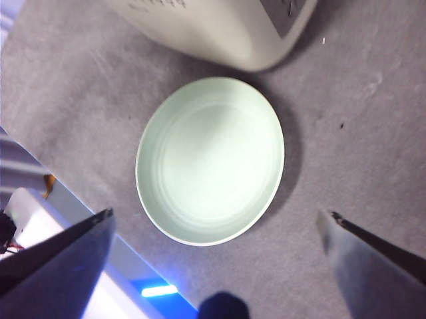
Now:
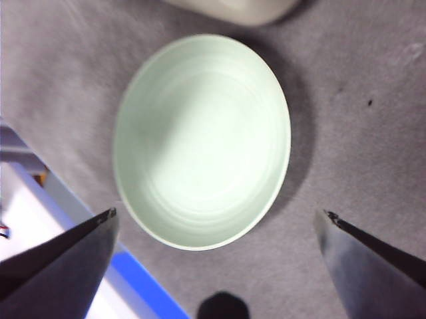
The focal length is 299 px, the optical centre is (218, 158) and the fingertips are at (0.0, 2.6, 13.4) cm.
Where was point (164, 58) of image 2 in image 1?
[183, 94]
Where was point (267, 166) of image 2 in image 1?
[266, 176]
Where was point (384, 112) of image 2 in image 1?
[352, 132]
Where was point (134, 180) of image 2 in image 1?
[152, 193]
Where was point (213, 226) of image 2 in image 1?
[221, 227]
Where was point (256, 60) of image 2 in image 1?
[257, 96]
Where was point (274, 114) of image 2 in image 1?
[271, 135]
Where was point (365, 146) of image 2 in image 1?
[340, 157]
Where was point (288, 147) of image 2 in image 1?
[282, 160]
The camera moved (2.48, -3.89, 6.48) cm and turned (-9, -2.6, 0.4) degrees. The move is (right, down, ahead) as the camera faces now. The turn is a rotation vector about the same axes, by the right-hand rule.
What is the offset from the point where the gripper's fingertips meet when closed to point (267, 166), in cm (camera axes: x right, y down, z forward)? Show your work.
In image 1: (266, 176)
Lens distortion: small
With the camera's turn undone = (266, 176) rotated by (9, 2.6, -0.4) degrees = (280, 128)
Disparity in y = 128 - 166 = -38 px
Pixels from centre = 128 - 158 = -30 px
Depth = (focal length * move down - pixels from centre * move ahead) / disparity = (299 * (-3.89) - (-30) * 6.48) / (-38) = (-1163.11 - (-194.4)) / (-38) = -968.71 / (-38) = 25.5 cm
Right of the camera = (x - centre x) * depth / focal length = (267 - 218) * 25.5 / 299 = 4.2 cm
Down from the camera = (y - centre y) * depth / focal length = (166 - 158) * 25.5 / 299 = 0.7 cm
Offset = (right, down, depth) - fingertips = (4.2, 0.7, 25.5) - (0.0, 2.6, 13.4) = (4.2, -1.9, 12.1) cm
Would closing now pinch that exact spot? no
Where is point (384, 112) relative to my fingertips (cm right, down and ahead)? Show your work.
In image 1: (352, 132)
Lens distortion: small
With the camera's turn undone = (352, 132) rotated by (9, 2.6, -0.4) degrees = (372, 81)
Disparity in y = 81 - 112 = -31 px
Pixels from centre = 81 - 158 = -77 px
Depth = (focal length * move down - pixels from centre * move ahead) / disparity = (299 * (-3.89) - (-77) * 6.48) / (-31) = (-1163.11 - (-498.96)) / (-31) = -664.15 / (-31) = 21.4 cm
Right of the camera = (x - centre x) * depth / focal length = (384 - 218) * 21.4 / 299 = 11.9 cm
Down from the camera = (y - centre y) * depth / focal length = (112 - 158) * 21.4 / 299 = -3.3 cm
Offset = (right, down, depth) - fingertips = (11.9, -3.3, 21.4) - (0.0, 2.6, 13.4) = (11.9, -5.9, 8.0) cm
Would closing now pinch that exact spot? no
